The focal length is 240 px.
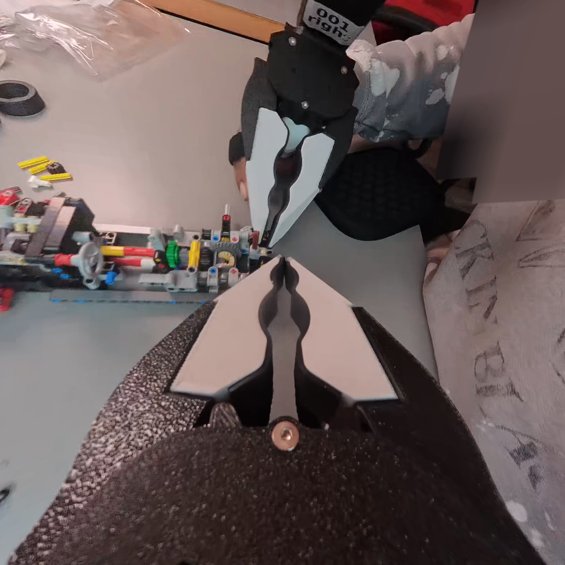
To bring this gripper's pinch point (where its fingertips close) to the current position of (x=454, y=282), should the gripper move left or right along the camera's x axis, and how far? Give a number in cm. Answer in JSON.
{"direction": "right", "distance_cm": 15.7}

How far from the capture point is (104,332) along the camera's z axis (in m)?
0.180

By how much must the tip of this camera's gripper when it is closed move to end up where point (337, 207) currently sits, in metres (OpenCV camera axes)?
(0.061, -0.070, 0.114)

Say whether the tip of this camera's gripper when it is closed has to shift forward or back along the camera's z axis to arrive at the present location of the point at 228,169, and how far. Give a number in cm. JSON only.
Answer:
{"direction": "forward", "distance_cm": 13.2}

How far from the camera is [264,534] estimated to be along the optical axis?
0.128 ft

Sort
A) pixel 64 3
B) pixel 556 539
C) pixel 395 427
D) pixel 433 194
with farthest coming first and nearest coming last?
pixel 64 3
pixel 433 194
pixel 556 539
pixel 395 427

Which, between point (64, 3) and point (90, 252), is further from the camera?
point (64, 3)

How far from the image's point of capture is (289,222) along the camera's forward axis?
0.200 metres

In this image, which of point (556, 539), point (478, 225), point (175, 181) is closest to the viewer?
point (556, 539)

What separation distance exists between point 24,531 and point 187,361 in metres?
0.166

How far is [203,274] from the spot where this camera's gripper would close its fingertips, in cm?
7.5

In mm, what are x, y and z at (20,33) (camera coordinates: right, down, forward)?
(-330, -313, 298)

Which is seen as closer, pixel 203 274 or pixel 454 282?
pixel 203 274

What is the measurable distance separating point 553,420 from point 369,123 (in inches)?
12.03

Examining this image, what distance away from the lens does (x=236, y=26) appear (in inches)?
17.17

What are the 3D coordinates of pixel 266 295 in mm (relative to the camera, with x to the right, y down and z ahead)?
(-7, 6, 101)

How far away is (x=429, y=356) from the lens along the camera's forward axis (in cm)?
22.4

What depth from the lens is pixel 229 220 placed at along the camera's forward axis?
20.5cm

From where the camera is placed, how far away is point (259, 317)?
9.3 cm

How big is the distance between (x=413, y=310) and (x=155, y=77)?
0.462m

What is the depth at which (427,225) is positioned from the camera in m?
0.317

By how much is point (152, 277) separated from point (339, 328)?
15.7cm

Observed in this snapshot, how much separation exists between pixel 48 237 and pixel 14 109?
9.01 inches

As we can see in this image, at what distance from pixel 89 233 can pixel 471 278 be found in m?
0.300

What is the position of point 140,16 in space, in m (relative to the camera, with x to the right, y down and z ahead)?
(-0.228, -0.426, 0.380)

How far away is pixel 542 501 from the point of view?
0.430 ft
